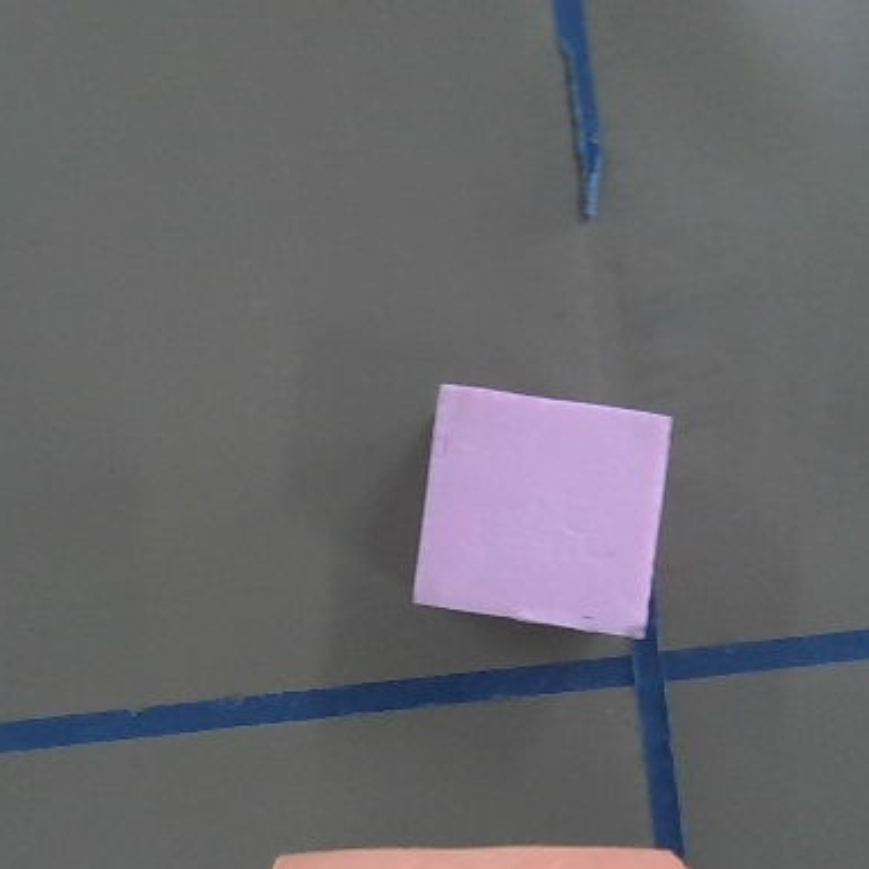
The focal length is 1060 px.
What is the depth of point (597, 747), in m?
0.34
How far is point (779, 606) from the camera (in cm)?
34.1
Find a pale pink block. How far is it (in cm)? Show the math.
Position in the image: (544, 490)
Opposite edges: (427, 494), (659, 527)
Span in the image = √((659 − 427)² + (527 − 494)²) = 234 px
Physical span ≈ 6.2 cm
Depth = focal length × physical span / span in the image = 1060 × 6.2 / 234 = 28.1 cm
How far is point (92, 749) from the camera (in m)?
0.34
